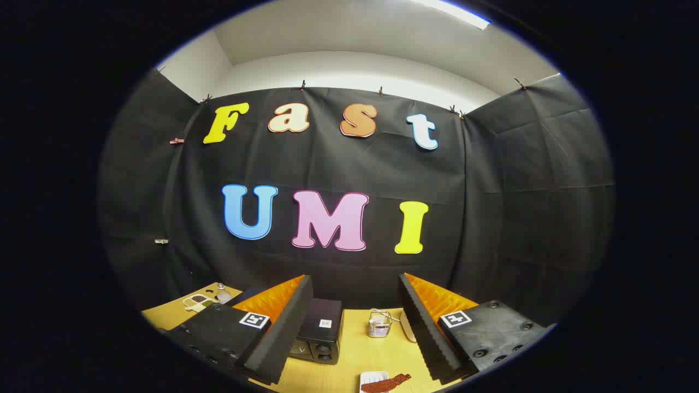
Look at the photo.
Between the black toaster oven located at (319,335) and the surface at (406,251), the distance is 0.628 m.
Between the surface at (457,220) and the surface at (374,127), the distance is 0.737 m.
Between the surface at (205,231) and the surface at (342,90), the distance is 1.254 m.
